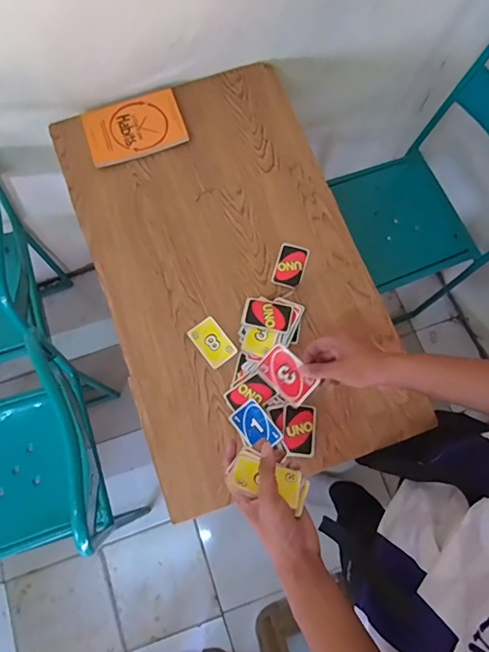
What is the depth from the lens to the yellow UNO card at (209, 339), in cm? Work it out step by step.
Edges: (197, 324), (226, 362)
Real size across the line of sight ~ 8.5 cm
Size in pixels = sqrt((226 - 197)**2 + (362 - 324)**2) = 48 px
Focal length ~ 430 px
Distance = focal length * real size / size in pixels = 430 * 8.5 / 48 = 76.1 cm
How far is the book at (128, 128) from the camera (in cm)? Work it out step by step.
Edges: (86, 143), (181, 113)
Real size across the line of sight ~ 19.8 cm
Size in pixels = sqrt((181 - 86)**2 + (143 - 113)**2) = 100 px
Distance = focal length * real size / size in pixels = 430 * 19.8 / 100 = 85.1 cm
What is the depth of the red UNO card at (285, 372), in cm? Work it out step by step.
Edges: (266, 355), (309, 396)
Real size across the line of sight ~ 8.7 cm
Size in pixels = sqrt((309 - 266)**2 + (396 - 355)**2) = 59 px
Distance = focal length * real size / size in pixels = 430 * 8.7 / 59 = 63.4 cm
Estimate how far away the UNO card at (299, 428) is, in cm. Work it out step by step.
Edges: (301, 406), (299, 458)
Real size across the line of sight ~ 8.7 cm
Size in pixels = sqrt((301 - 299)**2 + (458 - 406)**2) = 52 px
Distance = focal length * real size / size in pixels = 430 * 8.7 / 52 = 71.9 cm
